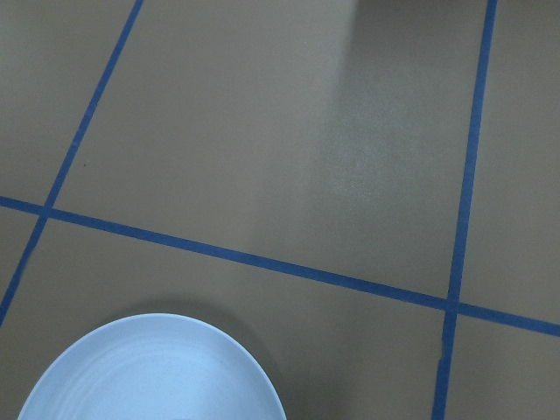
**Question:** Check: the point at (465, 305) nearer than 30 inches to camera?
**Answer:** yes

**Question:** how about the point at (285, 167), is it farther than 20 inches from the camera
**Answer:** no

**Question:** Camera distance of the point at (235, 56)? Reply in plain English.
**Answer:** The distance between the lens and the point at (235, 56) is 17.5 inches.

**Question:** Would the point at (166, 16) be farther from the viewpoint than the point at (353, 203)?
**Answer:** yes

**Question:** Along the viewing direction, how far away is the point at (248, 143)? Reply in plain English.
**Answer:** Measured from the camera, the point at (248, 143) is 16.3 inches away.

